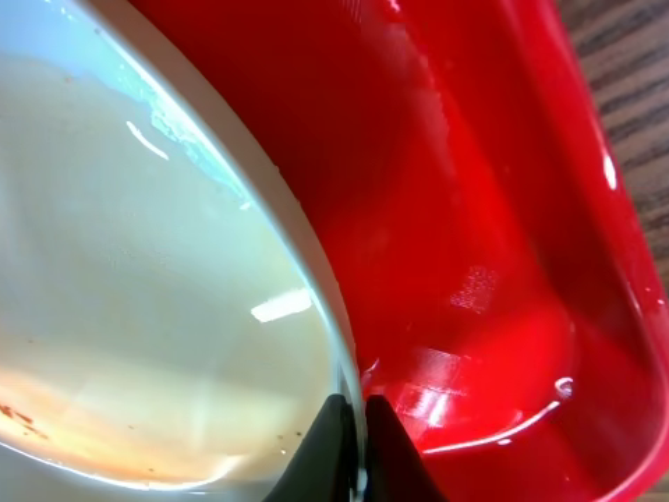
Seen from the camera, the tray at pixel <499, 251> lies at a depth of 7cm.
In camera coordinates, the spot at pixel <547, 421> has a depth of 9cm.
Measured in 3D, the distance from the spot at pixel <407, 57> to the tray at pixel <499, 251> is 3cm.
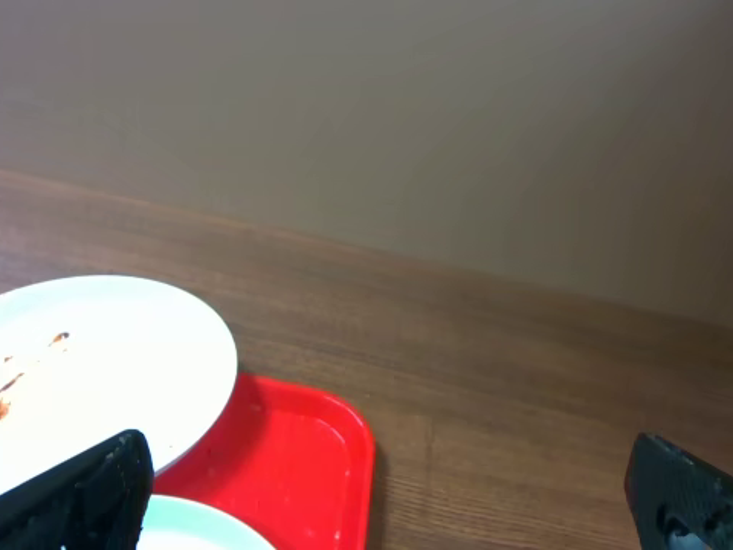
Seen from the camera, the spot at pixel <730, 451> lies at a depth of 41cm.
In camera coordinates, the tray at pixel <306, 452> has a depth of 32cm.
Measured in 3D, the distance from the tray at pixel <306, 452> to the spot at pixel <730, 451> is 37cm.
